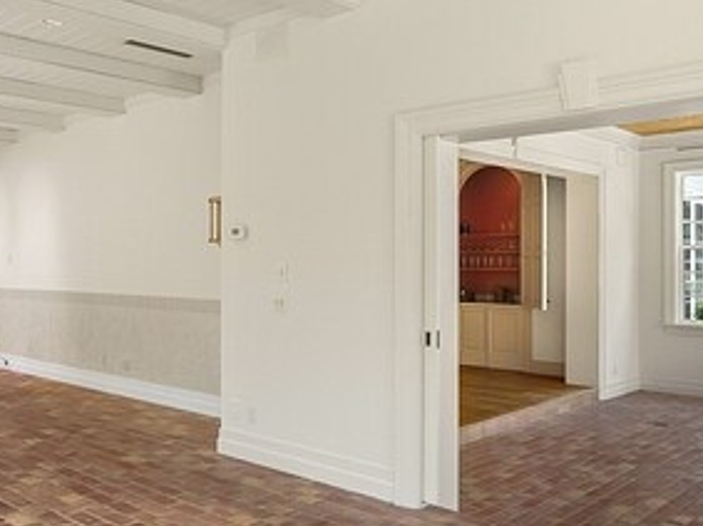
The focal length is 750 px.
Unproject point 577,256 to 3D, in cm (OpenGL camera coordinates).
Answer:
(237, 6, -813)

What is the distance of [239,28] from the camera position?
5.26 meters

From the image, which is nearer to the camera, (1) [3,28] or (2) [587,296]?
(1) [3,28]

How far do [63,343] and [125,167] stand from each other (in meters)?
2.32

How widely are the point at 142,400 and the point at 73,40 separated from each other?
11.9ft

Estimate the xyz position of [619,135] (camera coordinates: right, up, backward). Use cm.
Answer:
(280, 135, -811)

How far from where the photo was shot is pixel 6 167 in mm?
9549

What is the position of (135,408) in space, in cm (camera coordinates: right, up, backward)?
(-211, -141, -711)

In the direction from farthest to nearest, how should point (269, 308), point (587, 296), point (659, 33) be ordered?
point (587, 296)
point (269, 308)
point (659, 33)

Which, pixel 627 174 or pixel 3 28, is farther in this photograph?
pixel 627 174

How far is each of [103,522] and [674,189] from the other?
22.5ft

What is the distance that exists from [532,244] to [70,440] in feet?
18.6

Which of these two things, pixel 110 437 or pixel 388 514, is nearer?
pixel 388 514

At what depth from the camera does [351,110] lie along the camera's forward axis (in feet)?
15.2

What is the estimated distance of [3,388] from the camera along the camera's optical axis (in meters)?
8.01

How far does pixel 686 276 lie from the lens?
27.6 ft

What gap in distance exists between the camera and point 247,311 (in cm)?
528

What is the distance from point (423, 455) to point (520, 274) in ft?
17.5

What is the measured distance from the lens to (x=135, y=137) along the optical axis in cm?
764

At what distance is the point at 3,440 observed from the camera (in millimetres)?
5682

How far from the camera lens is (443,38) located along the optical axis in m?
4.20

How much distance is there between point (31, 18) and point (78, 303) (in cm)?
396

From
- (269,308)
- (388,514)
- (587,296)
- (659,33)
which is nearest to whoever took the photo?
(659,33)
